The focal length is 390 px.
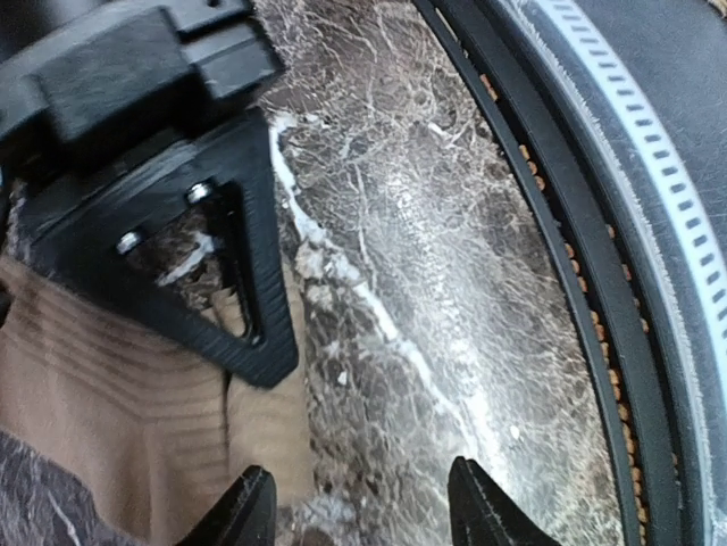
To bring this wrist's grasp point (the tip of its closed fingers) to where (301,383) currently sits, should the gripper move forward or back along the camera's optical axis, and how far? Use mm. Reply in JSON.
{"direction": "forward", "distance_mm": 33}

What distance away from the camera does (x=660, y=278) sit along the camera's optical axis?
0.497ft

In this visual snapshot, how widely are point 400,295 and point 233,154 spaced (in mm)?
83

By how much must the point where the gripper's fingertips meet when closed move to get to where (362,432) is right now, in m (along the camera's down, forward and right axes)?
(0.003, 0.041, 0.001)

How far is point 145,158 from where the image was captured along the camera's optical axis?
7.6 cm

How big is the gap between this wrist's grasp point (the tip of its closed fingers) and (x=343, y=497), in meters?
0.04

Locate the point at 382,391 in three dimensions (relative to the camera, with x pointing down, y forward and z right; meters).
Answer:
(0.043, 0.137, 0.010)

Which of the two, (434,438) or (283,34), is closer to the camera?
(434,438)

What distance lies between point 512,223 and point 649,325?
0.285ft

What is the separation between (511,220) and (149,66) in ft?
0.48

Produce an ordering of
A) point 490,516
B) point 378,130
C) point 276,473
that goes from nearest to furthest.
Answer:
point 490,516 < point 276,473 < point 378,130

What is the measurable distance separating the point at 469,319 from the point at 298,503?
0.09 m

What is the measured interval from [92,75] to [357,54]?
0.510 feet

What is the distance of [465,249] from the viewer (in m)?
0.15

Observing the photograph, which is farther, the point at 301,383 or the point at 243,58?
the point at 301,383

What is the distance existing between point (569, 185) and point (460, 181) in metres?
0.06

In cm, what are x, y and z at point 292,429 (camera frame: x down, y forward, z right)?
(5.1, 12.1, -2.0)

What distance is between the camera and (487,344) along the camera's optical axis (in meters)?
0.14

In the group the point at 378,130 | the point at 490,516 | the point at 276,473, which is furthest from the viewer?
the point at 378,130

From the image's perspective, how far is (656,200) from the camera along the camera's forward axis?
0.16m

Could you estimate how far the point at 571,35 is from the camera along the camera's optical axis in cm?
18.8

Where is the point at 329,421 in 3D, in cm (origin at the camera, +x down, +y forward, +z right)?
(5.3, 13.4, -0.9)

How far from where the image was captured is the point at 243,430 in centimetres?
11.7

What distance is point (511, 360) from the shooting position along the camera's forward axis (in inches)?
5.60

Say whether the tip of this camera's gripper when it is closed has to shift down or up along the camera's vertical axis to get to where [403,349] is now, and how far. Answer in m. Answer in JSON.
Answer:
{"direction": "up", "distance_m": 0.026}

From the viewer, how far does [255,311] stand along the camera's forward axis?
4.42 inches

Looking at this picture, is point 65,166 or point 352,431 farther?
point 352,431
